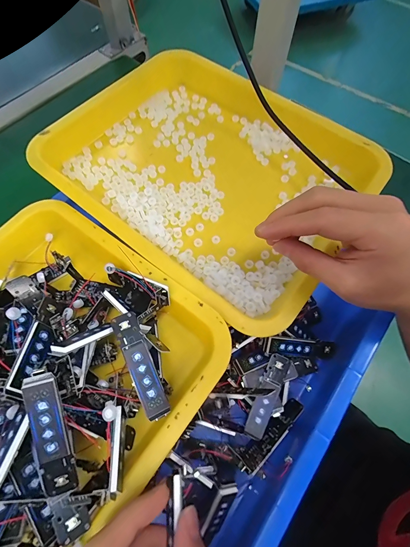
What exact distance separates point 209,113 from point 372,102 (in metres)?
1.847

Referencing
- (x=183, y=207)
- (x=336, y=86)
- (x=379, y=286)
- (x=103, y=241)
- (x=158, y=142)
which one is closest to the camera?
(x=379, y=286)

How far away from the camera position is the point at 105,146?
0.325m

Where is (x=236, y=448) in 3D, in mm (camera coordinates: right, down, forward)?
(32, 176, 266)

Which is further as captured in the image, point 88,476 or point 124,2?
point 124,2

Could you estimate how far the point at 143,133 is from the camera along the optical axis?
0.333 m

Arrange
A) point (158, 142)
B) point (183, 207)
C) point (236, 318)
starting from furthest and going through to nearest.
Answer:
point (158, 142), point (183, 207), point (236, 318)

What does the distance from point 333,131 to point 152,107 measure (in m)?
0.229

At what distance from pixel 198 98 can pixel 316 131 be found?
0.164 m

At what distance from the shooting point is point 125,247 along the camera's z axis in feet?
0.814

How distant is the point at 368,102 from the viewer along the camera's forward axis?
166.4 cm

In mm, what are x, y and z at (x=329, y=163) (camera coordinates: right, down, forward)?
(150, -133, 321)

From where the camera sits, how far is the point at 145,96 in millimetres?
355

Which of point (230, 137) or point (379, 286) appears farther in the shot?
point (230, 137)

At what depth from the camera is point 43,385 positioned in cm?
15.7

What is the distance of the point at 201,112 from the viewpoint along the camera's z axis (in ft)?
1.146

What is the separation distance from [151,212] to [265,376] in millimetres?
204

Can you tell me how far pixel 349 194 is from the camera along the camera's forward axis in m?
0.177

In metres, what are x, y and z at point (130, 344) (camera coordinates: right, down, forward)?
(-0.057, 0.054, 0.202)

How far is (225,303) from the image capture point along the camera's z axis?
0.748ft

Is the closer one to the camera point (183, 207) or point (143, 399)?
point (143, 399)

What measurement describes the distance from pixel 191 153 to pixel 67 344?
252mm

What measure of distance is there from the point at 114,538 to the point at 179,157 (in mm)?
330
